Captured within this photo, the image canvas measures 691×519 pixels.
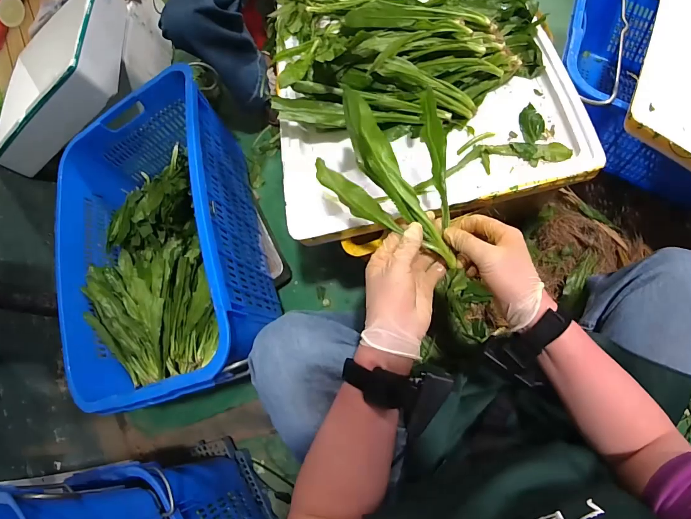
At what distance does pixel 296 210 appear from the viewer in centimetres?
53.6

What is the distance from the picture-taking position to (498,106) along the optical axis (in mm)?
513

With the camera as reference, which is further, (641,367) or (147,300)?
(147,300)

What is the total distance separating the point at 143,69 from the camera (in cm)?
99.8

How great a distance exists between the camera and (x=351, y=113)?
1.303ft

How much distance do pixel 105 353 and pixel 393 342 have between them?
0.64 meters

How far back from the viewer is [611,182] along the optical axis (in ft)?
2.32

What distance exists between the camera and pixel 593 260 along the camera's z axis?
62.3 cm

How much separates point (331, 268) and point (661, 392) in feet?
2.35

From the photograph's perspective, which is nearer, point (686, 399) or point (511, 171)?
point (686, 399)

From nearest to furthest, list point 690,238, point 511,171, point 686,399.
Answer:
point 686,399 < point 511,171 < point 690,238

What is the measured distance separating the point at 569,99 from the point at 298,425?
1.836ft

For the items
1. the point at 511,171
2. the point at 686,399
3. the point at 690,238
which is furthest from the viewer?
the point at 690,238

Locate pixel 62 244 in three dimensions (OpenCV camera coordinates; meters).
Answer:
(-0.622, -0.017, 0.678)

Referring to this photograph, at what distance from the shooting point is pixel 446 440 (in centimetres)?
44.0

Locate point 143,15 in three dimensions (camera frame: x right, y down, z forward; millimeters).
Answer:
(-751, -817, 1026)

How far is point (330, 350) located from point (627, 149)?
652 millimetres

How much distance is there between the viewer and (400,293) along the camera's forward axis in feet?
1.21

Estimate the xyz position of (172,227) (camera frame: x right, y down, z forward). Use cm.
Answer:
(-36.8, -6.1, 76.1)

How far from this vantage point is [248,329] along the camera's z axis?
589mm

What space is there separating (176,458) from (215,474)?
1.128 ft

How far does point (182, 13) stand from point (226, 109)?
1.696ft
